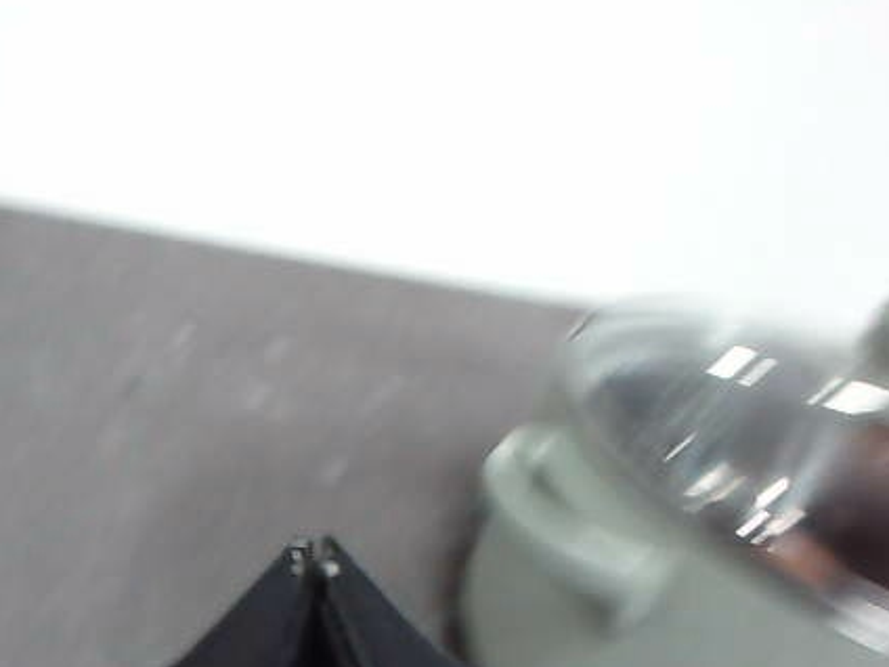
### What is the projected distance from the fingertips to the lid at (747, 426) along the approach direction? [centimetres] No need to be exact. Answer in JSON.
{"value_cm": 29}

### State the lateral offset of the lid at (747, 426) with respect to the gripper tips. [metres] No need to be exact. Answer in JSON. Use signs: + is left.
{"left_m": -0.20}

